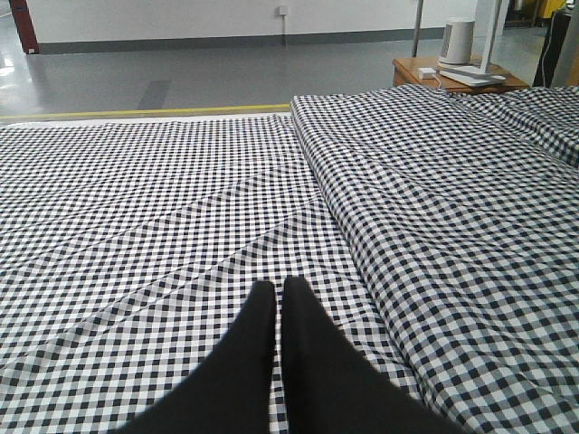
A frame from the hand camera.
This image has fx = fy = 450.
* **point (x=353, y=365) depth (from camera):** 7.7 cm
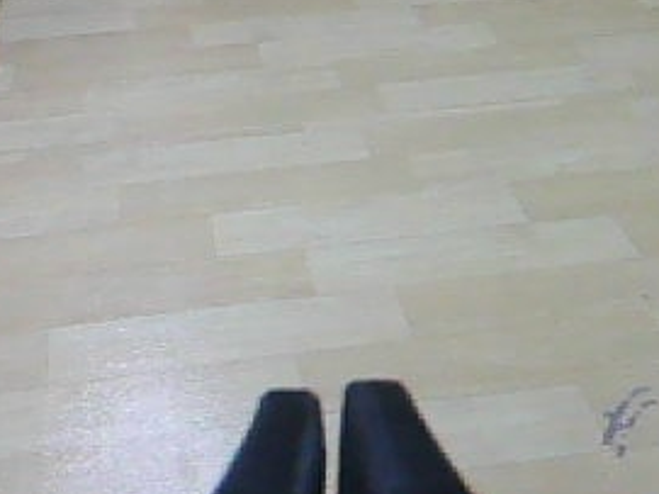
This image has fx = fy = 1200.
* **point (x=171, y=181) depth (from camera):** 196.7 cm
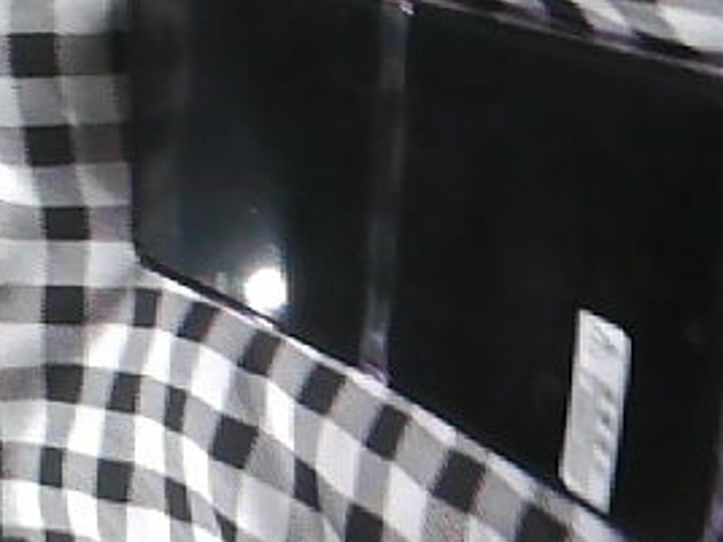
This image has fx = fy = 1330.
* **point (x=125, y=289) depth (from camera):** 31.6 cm
